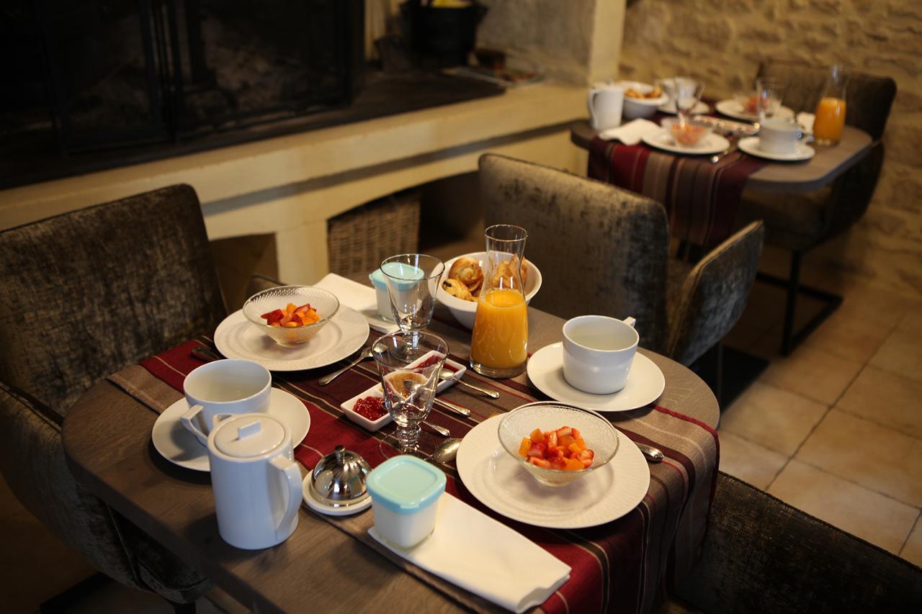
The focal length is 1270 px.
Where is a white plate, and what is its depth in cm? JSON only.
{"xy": [550, 501], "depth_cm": 142.4}
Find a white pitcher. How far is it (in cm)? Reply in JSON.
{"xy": [253, 480], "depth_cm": 132.6}
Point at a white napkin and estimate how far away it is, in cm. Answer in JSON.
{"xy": [486, 557], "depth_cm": 134.5}
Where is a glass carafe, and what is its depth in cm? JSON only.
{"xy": [501, 307], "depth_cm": 166.1}
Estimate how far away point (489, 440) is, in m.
1.511
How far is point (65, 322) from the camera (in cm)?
191.2
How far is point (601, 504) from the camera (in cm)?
141.7
